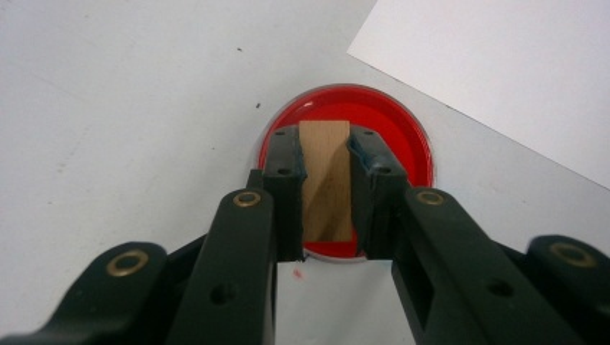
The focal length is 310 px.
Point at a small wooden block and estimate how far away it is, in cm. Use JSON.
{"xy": [322, 134], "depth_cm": 10.1}
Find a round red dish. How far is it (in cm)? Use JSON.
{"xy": [354, 104], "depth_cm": 14.2}
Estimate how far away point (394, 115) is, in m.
0.14
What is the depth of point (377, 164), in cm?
8.5
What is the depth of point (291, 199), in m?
0.08
